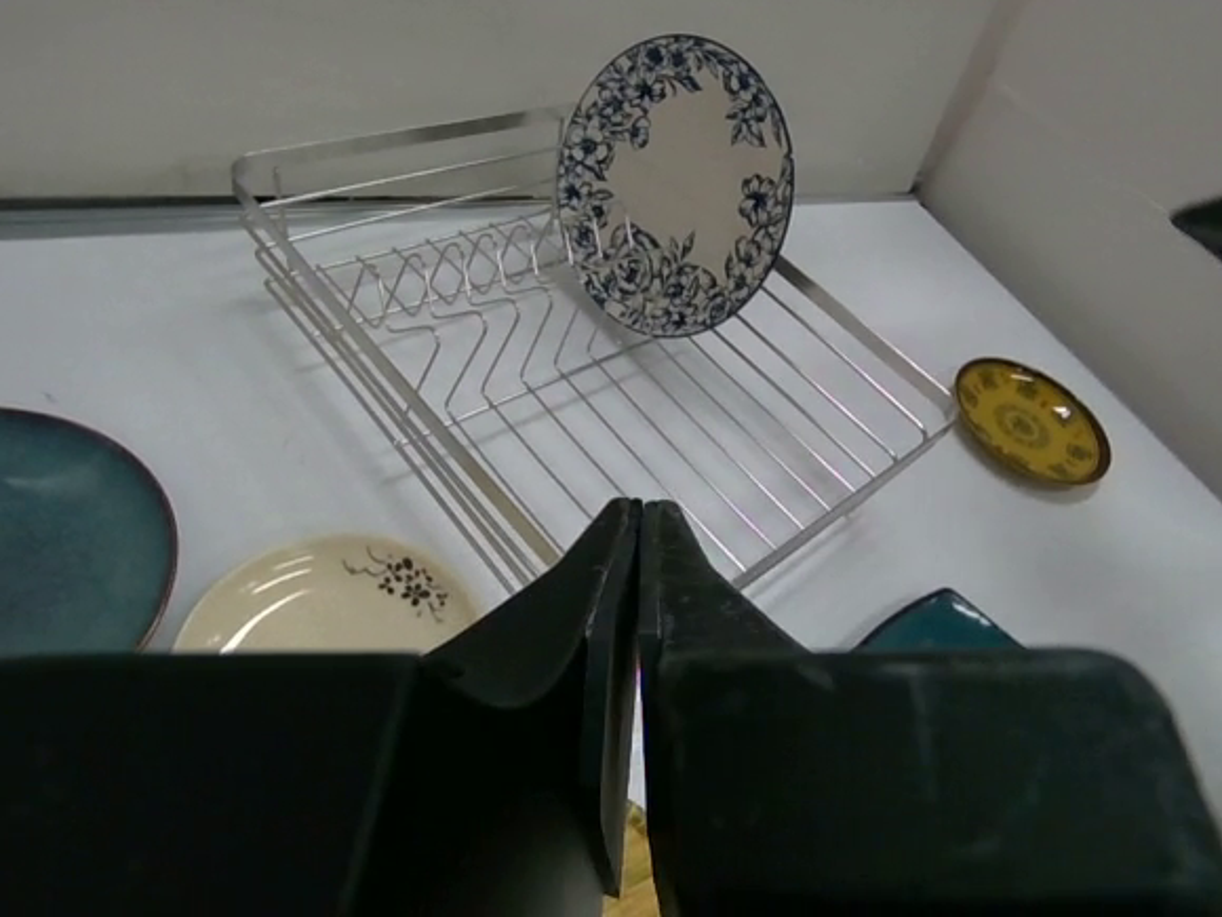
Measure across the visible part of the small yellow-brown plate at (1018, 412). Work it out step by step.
Physical span ≈ 15.0 cm
Edges: (957, 378), (1107, 469)
Span in pixels = √((1107 − 957)² + (469 − 378)²) = 175 px
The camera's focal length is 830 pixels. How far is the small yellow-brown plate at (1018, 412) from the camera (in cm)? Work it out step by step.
Distance = focal length × physical span ÷ span in pixels = 830 × 15.0 ÷ 175 = 71.1 cm
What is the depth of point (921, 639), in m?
0.530
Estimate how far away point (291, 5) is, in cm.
55.7
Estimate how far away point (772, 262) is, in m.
0.565
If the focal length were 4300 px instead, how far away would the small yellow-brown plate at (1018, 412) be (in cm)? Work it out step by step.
Distance = focal length × physical span ÷ span in pixels = 4300 × 15.0 ÷ 175 = 368.6 cm
